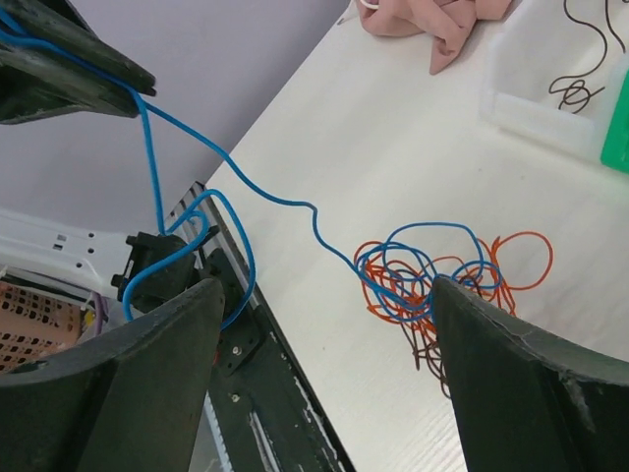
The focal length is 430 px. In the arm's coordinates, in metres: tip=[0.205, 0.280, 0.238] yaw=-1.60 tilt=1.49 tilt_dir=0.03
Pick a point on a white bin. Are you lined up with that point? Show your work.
White bin: pixel (546, 48)
Spot straight below the gripper: (523, 400)
Offset right in the image: about 0.102 m
Offset up in the image: about 0.281 m
Image right, in the arm's axes = (cos(yaw), sin(yaw)) = (cos(-1.60), sin(-1.60)) = (-0.029, -1.000)
Image up, in the arm's axes = (-sin(yaw), cos(yaw)) = (1.000, -0.029)
Move = offset right * image right + offset up * image up = 0.102 * (-0.029, -1.000) + 0.281 * (1.000, -0.029) = (0.278, -0.110) m
Goal = tip + move = (0.205, 0.280) + (0.278, -0.110) = (0.483, 0.170) m
Length of the move = sqrt(0.278^2 + (-0.110)^2) = 0.299 m
Lined up (within 0.02 m)? 0.299 >= 0.02, so no
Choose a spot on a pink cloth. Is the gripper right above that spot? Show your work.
Pink cloth: pixel (445, 19)
Spot straight below the gripper: (523, 400)
Offset right in the image: about 0.028 m (measured parallel to the ground, though from here the point appears left of the landing spot)
Offset up in the image: about 0.392 m
Image right, in the arm's axes = (cos(yaw), sin(yaw)) = (cos(-1.60), sin(-1.60)) = (-0.029, -1.000)
Image up, in the arm's axes = (-sin(yaw), cos(yaw)) = (1.000, -0.029)
Move = offset right * image right + offset up * image up = 0.028 * (-0.029, -1.000) + 0.392 * (1.000, -0.029) = (0.391, -0.039) m
Goal = tip + move = (0.205, 0.280) + (0.391, -0.039) = (0.596, 0.241) m
Length of the move = sqrt(0.391^2 + (-0.039)^2) = 0.393 m
Lined up (within 0.02 m)? 0.393 >= 0.02, so no
